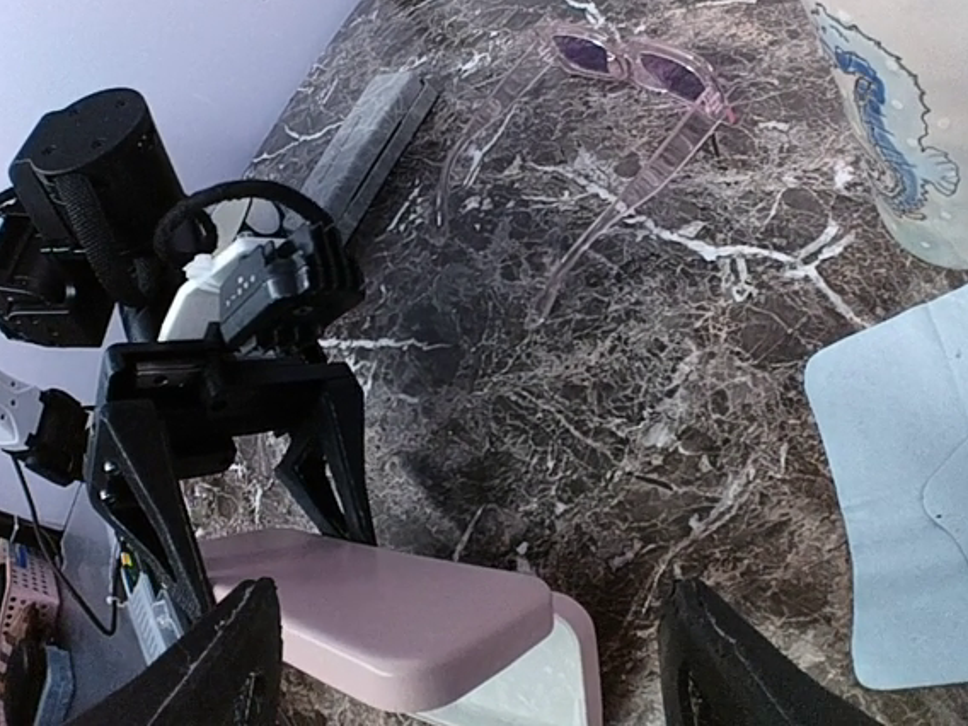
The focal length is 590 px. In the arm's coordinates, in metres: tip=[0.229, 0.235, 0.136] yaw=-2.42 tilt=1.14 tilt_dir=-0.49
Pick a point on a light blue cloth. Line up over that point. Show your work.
Light blue cloth: pixel (931, 467)
Going straight down, the gripper lands at: (693, 619)
Offset right in the image: about 0.093 m
Offset up in the image: about 0.030 m
Image right, in the arm's axes = (cos(yaw), sin(yaw)) = (cos(-2.42), sin(-2.42)) = (-0.751, -0.661)
Image up, in the arm's axes = (-sin(yaw), cos(yaw)) = (0.661, -0.751)
Move = offset right * image right + offset up * image up = 0.093 * (-0.751, -0.661) + 0.030 * (0.661, -0.751) = (-0.050, -0.084) m
Target = tip + move = (0.229, 0.235) + (-0.050, -0.084) = (0.179, 0.151) m
Distance to move = sqrt((-0.050)^2 + (-0.084)^2) = 0.098 m
Lined up before the move (within 0.02 m)? 0.098 >= 0.02, so no
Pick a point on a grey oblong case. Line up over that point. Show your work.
Grey oblong case: pixel (374, 140)
Going straight down, the gripper lands at: (693, 619)
Offset right in the image: about -0.170 m
Offset up in the image: about 0.346 m
Image right, in the arm's axes = (cos(yaw), sin(yaw)) = (cos(-2.42), sin(-2.42)) = (-0.751, -0.661)
Image up, in the arm's axes = (-sin(yaw), cos(yaw)) = (0.661, -0.751)
Move = offset right * image right + offset up * image up = -0.170 * (-0.751, -0.661) + 0.346 * (0.661, -0.751) = (0.356, -0.147) m
Target = tip + move = (0.229, 0.235) + (0.356, -0.147) = (0.585, 0.088) m
Distance to move = sqrt(0.356^2 + (-0.147)^2) = 0.385 m
Lined up before the move (within 0.02 m)? 0.385 >= 0.02, so no
